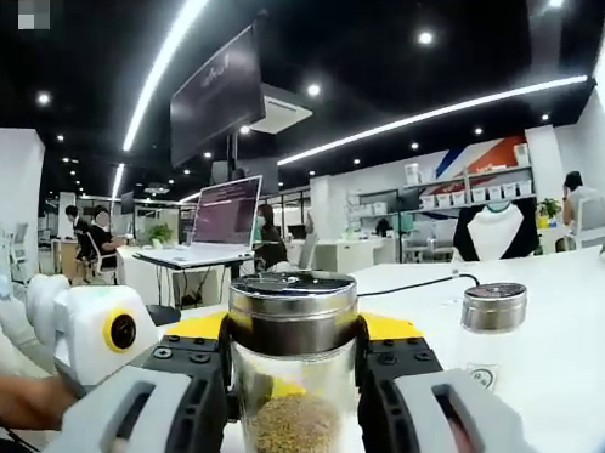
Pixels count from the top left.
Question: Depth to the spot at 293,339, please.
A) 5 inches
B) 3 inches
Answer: B

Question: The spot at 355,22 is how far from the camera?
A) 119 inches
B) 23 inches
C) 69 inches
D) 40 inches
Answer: C

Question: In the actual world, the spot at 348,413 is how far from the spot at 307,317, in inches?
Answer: 2 inches

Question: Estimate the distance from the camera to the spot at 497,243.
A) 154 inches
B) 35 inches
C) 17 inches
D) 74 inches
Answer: B

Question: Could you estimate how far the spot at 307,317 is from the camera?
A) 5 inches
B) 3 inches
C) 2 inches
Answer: B

